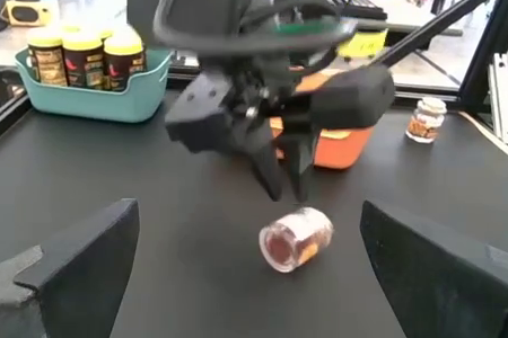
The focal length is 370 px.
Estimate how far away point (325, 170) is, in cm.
46.0
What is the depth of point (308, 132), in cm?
25.6
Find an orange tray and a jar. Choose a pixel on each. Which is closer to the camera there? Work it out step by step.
Orange tray: pixel (340, 148), depth ≈ 43.5 cm
Jar: pixel (428, 118), depth ≈ 52.0 cm
Depths: 43.5 < 52.0
Closer: orange tray
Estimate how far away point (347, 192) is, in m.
0.424
